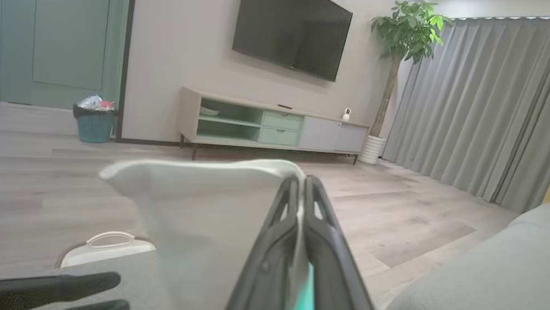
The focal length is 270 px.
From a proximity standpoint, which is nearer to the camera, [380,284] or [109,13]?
[380,284]

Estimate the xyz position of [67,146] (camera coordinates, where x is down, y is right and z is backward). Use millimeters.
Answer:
(-55, -1369, -1894)

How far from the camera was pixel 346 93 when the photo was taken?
3.273 m

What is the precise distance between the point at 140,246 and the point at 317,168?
205.3cm

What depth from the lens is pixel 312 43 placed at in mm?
2686

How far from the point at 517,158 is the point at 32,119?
4.632m

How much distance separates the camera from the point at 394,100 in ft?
12.472

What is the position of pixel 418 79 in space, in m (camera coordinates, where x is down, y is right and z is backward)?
(-1.076, 2.036, -3.737)

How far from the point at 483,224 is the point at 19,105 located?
4114mm

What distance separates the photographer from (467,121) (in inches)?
124.90

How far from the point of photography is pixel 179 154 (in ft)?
7.338

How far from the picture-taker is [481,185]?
2990mm

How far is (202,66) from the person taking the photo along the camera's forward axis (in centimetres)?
229.6

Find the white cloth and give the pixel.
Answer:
[204,208]

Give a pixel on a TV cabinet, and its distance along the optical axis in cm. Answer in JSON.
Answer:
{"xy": [271, 124], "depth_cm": 238.6}

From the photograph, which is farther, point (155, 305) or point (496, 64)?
point (496, 64)

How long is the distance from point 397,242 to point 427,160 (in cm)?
253.1

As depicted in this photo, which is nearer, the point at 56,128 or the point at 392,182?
the point at 56,128

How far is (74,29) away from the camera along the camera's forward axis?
2.316 m
